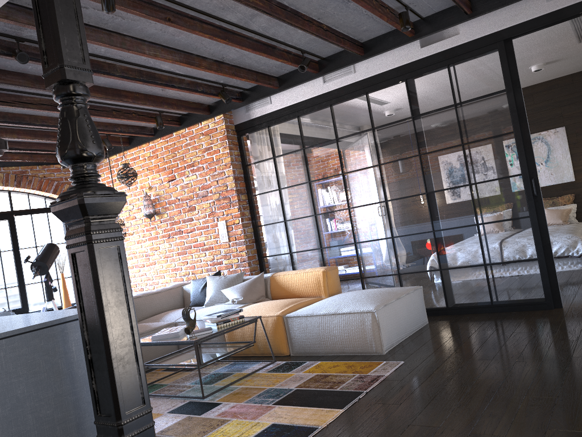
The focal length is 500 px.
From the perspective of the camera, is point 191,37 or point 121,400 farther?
point 191,37

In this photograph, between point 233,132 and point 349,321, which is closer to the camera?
point 349,321

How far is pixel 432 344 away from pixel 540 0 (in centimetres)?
296

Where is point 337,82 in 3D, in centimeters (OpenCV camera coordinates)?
(49, -146, 530)

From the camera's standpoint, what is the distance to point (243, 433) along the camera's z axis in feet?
8.84

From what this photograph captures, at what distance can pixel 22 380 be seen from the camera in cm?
181

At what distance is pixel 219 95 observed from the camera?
5349 mm

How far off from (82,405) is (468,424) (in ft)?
5.57

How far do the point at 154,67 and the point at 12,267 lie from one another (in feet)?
136

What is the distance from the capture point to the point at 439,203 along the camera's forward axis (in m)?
4.82

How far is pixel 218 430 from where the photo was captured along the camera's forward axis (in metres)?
2.80

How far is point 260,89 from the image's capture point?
560 centimetres

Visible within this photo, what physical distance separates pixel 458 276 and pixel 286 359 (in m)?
1.83

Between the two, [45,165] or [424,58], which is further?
[45,165]

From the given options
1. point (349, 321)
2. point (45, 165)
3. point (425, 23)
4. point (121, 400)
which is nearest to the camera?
point (121, 400)

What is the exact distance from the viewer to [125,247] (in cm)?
719

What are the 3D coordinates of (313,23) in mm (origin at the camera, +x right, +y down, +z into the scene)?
(183, -1616, 4116)

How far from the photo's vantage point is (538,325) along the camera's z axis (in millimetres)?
3876

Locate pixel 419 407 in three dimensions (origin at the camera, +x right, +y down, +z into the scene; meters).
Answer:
(0.68, 0.98, 2.66)

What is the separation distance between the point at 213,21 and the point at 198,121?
236 cm

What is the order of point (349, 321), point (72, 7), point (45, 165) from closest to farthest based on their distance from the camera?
point (72, 7) → point (349, 321) → point (45, 165)

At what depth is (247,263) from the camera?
5942mm

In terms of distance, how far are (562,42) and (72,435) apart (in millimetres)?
6526
